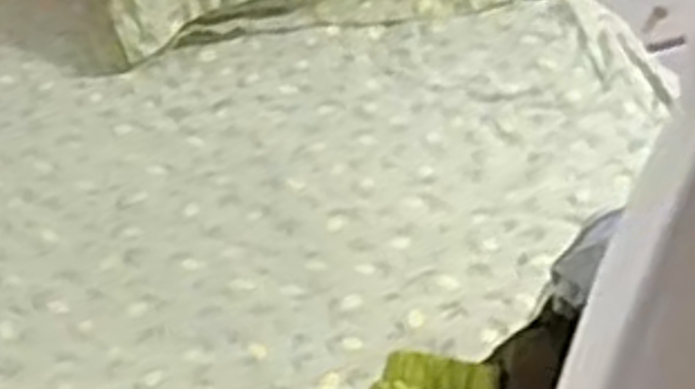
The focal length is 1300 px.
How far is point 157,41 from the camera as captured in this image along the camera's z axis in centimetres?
167.2

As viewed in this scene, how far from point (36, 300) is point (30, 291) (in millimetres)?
17

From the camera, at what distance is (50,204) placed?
146.3cm

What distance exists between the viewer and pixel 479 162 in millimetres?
1435

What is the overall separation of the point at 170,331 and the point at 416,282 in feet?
0.805

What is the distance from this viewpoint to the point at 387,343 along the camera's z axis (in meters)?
1.235

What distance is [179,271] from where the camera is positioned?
135.8 centimetres

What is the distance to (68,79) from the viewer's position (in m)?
1.663

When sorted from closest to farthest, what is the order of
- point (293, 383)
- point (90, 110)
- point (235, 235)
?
point (293, 383) → point (235, 235) → point (90, 110)

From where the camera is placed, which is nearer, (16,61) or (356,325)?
(356,325)

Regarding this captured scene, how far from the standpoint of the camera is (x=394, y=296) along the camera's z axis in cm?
128.8

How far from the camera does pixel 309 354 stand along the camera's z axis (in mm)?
1238

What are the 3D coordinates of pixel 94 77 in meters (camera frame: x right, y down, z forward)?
(-0.326, -0.152, 1.679)

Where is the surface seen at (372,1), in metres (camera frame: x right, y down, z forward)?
(0.033, -0.263, 1.767)

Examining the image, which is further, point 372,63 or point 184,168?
point 372,63

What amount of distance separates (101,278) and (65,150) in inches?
9.39

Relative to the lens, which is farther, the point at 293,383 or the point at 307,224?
the point at 307,224

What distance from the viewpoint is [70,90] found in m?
1.640

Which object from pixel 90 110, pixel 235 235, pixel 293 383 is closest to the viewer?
pixel 293 383

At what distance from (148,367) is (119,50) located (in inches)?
23.74

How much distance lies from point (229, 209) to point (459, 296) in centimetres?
30.2

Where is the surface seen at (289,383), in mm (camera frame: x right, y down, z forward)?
(-53, 173, 1208)

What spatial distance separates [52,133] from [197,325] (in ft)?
1.336
